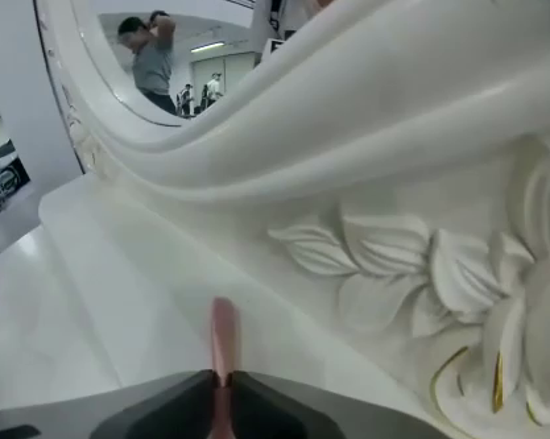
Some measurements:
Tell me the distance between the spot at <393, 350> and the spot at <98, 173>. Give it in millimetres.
roughly 446 millimetres

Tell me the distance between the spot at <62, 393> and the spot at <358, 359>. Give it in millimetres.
roughly 292 millimetres

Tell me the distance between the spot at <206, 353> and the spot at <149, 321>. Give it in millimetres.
roughly 47 millimetres

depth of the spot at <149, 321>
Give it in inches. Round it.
roughly 4 inches

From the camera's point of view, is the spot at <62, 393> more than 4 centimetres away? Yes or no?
yes

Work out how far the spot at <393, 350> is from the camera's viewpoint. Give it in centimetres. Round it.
roughly 8 centimetres

